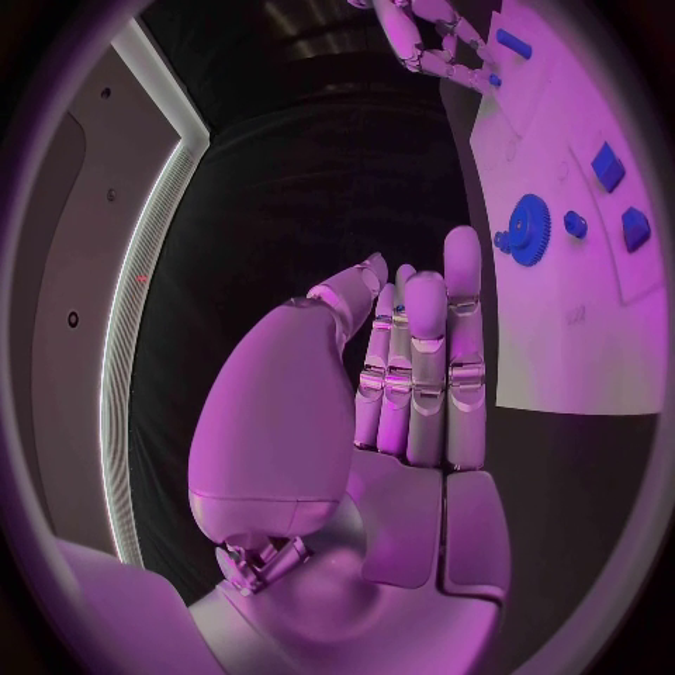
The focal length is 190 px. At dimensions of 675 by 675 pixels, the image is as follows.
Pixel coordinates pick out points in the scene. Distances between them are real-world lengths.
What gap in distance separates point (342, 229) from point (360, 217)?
8.3cm

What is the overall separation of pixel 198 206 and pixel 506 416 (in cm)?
148.9

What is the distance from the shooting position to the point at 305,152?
2.585 feet

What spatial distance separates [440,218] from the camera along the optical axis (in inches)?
24.55

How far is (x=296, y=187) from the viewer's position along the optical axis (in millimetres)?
756

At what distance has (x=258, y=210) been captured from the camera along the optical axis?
2.544ft

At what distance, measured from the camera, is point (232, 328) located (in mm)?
699

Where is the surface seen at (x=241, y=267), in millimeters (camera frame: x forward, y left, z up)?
(736, 422, 242)

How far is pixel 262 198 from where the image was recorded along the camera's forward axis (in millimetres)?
782

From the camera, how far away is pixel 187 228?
2.872ft

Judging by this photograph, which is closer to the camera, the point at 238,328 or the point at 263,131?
the point at 238,328

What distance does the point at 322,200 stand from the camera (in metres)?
0.719

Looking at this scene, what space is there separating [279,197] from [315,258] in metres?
0.349

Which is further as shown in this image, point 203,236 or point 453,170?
point 203,236

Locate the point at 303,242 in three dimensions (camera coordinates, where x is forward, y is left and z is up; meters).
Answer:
(0.699, 0.142, 0.298)

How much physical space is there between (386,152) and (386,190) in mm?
210

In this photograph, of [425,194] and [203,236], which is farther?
[203,236]

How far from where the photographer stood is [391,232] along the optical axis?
0.645m

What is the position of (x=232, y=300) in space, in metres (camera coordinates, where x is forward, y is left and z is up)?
(0.719, 0.445, 0.128)

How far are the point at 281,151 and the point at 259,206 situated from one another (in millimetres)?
322

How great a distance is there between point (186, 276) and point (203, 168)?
781mm
